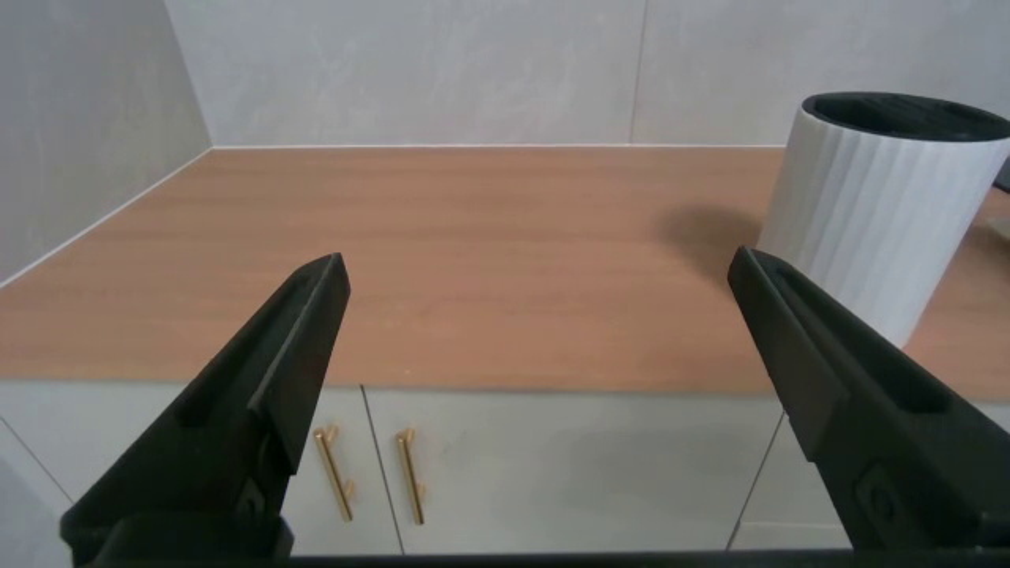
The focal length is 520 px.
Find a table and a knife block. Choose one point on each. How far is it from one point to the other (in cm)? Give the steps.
Table: at (472, 251), depth: about 62.4 cm
Knife block: at (879, 199), depth: about 37.7 cm
Offset in the image plane: about 31.6 cm
Depth offset = 62.4 - 37.7 = 24.7 cm
Total distance = sqrt(offset in the image plane^2 + depth offset^2) = sqrt(31.6^2 + 24.7^2) = 40.1 cm
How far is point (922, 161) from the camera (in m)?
0.35
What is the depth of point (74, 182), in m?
0.68
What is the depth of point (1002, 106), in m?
0.89
